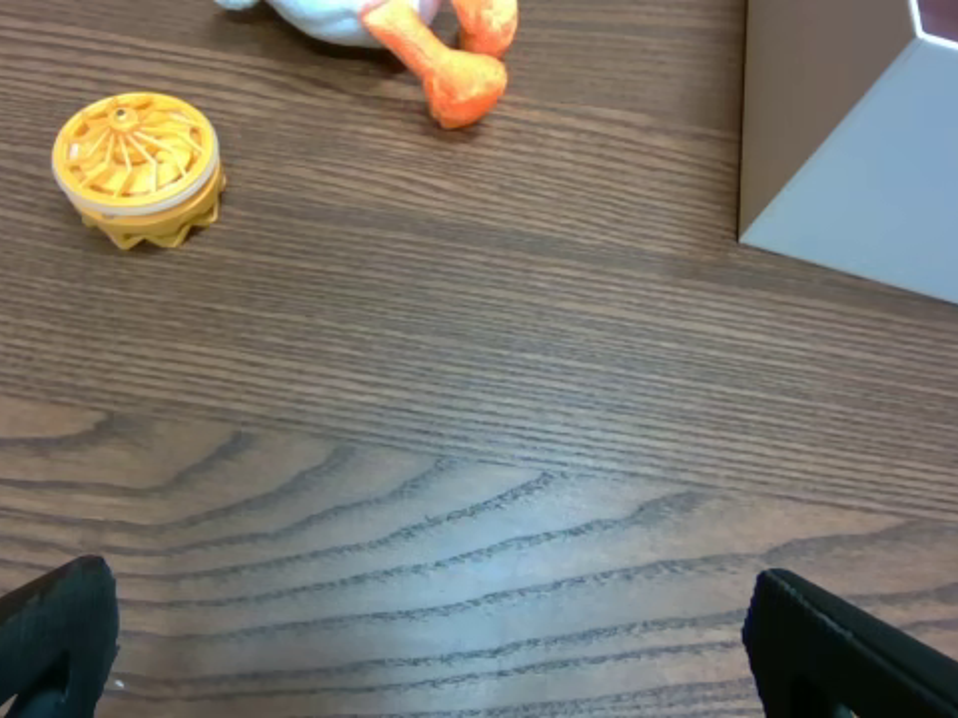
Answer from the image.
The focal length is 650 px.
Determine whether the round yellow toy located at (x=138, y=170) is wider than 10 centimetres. no
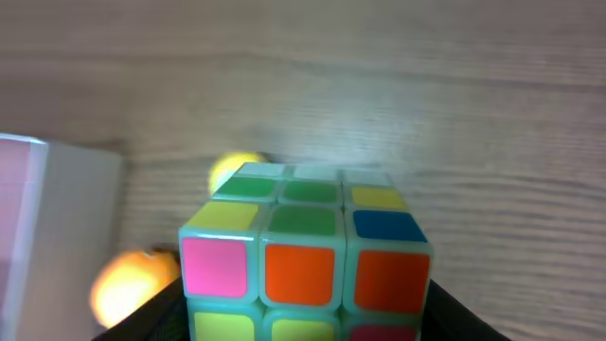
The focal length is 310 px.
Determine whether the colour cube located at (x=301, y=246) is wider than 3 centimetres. no
